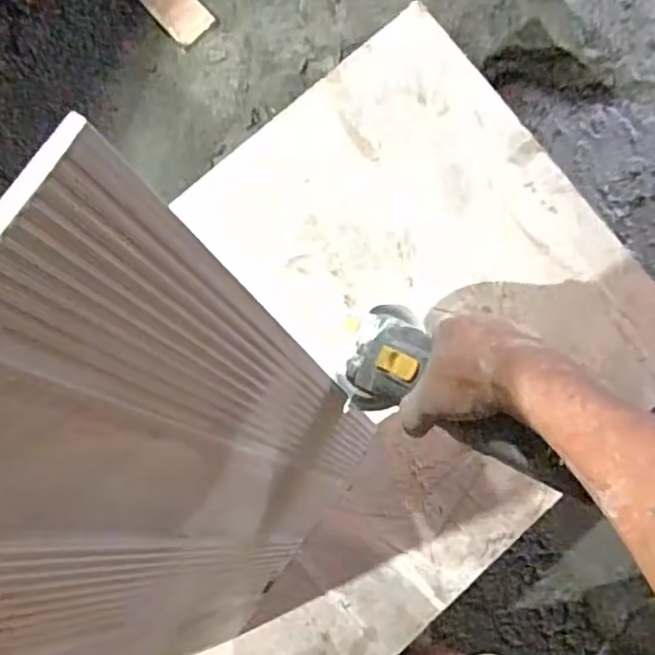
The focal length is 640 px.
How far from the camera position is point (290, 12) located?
41.61 inches

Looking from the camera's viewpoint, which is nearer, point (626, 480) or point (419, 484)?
point (626, 480)

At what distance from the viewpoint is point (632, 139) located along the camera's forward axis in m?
1.213

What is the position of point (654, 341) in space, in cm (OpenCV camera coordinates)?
(41.6, 1.8, 82.1)

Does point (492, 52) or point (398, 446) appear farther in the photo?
point (492, 52)

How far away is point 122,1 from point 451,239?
0.802m

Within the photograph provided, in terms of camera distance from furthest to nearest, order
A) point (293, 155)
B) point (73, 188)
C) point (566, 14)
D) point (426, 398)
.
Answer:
point (566, 14)
point (293, 155)
point (426, 398)
point (73, 188)

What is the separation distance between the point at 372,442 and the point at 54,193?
1.998 ft

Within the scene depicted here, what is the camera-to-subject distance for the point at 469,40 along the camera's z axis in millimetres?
1132

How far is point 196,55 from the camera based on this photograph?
1114 mm

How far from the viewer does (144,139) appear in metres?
1.120

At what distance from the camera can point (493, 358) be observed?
42.2 cm

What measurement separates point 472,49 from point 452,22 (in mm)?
56

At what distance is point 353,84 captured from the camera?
79.5 centimetres

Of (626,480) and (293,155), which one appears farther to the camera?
(293,155)

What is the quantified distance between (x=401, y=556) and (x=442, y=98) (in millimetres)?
560

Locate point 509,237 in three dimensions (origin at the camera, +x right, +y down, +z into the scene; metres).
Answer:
(0.225, -0.111, 0.799)

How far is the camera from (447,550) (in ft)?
2.542

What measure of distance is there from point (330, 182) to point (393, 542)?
439mm

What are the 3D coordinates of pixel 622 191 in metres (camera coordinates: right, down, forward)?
(0.548, -0.252, 1.207)

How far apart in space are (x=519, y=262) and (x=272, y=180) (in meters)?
0.316

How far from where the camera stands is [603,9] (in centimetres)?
118.2

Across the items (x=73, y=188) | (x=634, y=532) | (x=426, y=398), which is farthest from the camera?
(x=426, y=398)
